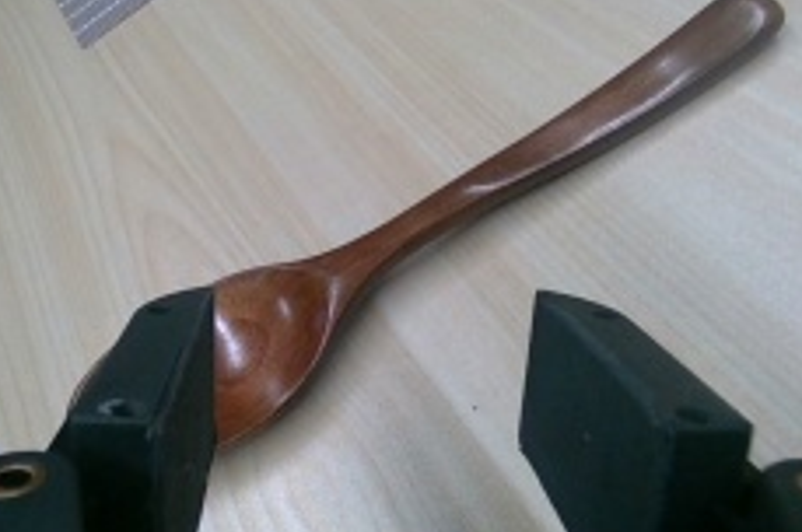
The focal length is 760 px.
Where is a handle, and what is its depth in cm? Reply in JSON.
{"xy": [737, 19], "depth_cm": 16.7}
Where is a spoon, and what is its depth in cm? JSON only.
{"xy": [285, 302], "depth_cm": 17.2}
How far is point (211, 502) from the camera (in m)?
0.169
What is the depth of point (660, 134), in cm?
16.9
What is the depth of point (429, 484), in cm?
15.1
